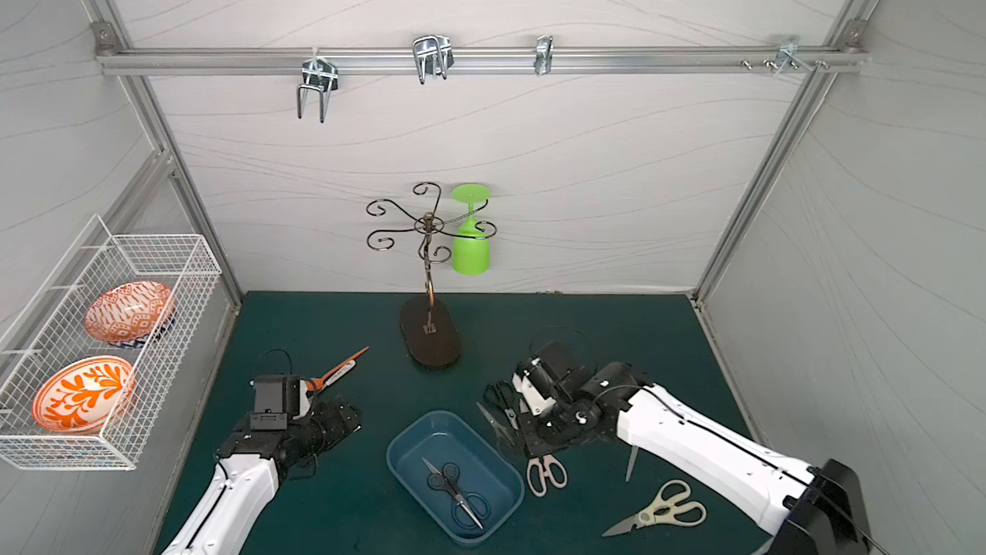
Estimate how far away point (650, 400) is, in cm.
55.3
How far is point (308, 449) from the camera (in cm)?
73.1
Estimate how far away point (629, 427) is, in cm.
54.9
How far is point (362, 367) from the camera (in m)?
1.115
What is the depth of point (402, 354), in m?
1.123
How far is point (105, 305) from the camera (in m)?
0.716
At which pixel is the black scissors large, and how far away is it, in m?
(460, 502), 0.883 m
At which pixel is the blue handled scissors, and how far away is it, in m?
(470, 511), 0.871 m
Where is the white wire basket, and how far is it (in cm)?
(87, 378), 64.8 cm
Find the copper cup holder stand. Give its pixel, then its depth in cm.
(430, 329), 114.7 cm
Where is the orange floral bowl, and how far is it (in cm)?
(82, 394), 64.4 cm
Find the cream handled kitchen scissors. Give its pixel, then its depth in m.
(623, 527), 0.866 m
